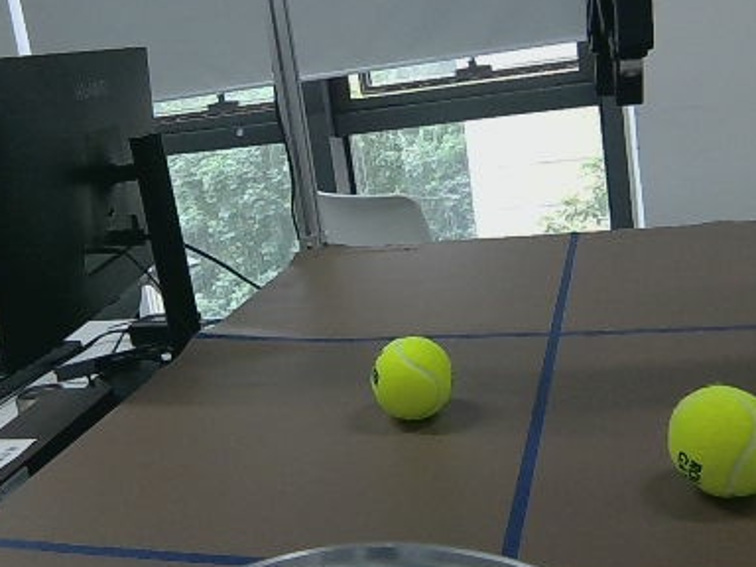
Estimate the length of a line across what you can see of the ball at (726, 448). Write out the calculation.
Physical size ≈ 6.7 cm
Endpoints: (726, 386), (726, 497)
Size in the image = 497 - 386 = 111 px
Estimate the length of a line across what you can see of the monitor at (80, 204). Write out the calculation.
Physical size ≈ 31.3 cm
Endpoints: (61, 54), (95, 316)
Size in the image = √((95 - 61)² + (316 - 54)²) = 264 px
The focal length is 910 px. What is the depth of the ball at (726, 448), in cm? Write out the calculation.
Distance from the camera = focal length · physical size / size in the image = 910 · 6.7 / 111 = 54.9 cm
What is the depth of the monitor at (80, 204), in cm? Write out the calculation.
Distance from the camera = focal length · physical size / size in the image = 910 · 31.3 / 264 = 107.9 cm
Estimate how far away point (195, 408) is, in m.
0.842
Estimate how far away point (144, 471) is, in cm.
73.0
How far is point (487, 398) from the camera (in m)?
0.777
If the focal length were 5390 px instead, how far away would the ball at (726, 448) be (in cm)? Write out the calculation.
Distance from the camera = focal length · physical size / size in the image = 5390 · 6.7 / 111 = 325.3 cm
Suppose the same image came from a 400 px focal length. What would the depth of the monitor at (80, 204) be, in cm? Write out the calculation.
Distance from the camera = focal length · physical size / size in the image = 400 · 31.3 / 264 = 47.4 cm
